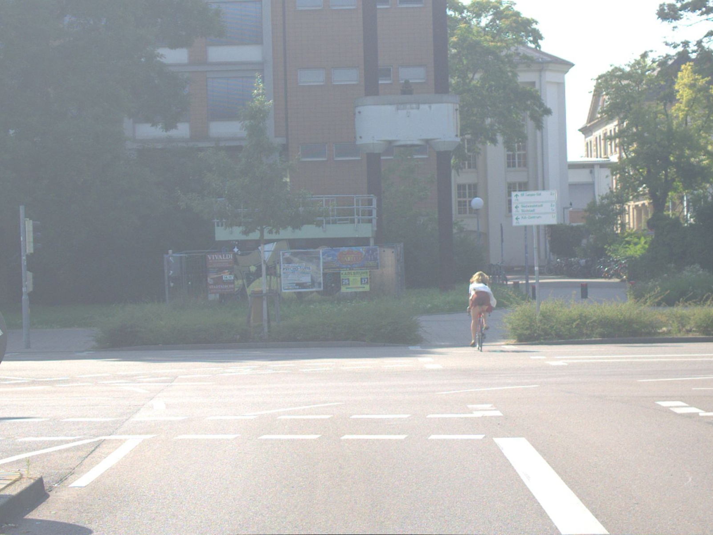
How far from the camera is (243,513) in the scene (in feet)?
29.4

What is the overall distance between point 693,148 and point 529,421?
57.5m

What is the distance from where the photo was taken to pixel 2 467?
1113 centimetres

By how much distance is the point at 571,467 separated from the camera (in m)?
10.6

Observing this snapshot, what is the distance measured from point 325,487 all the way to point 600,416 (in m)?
4.71

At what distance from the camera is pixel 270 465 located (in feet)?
35.9

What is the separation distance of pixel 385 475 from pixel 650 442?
8.24 ft

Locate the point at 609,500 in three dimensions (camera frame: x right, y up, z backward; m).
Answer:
(1.53, -1.40, -9.22)

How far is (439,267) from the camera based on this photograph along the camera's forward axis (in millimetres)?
55653

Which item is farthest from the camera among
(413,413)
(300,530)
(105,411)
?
(105,411)

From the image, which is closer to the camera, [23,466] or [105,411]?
[23,466]

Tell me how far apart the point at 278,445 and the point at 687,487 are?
12.0 feet

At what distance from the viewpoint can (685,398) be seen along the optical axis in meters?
15.6

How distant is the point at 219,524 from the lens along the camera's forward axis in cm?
868

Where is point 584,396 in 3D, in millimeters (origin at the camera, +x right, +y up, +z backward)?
(2418, -1361, -16228)

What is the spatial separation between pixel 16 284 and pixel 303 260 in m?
11.7

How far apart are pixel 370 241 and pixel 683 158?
93.8ft

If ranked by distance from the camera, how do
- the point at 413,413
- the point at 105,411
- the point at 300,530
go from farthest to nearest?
the point at 105,411 → the point at 413,413 → the point at 300,530

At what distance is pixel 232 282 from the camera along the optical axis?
4541cm

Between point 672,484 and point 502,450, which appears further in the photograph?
point 502,450

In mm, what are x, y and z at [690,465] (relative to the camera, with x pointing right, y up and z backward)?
(2281, -1344, -10446)

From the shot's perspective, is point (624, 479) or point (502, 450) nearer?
point (624, 479)

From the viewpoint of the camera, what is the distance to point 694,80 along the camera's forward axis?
72432 millimetres
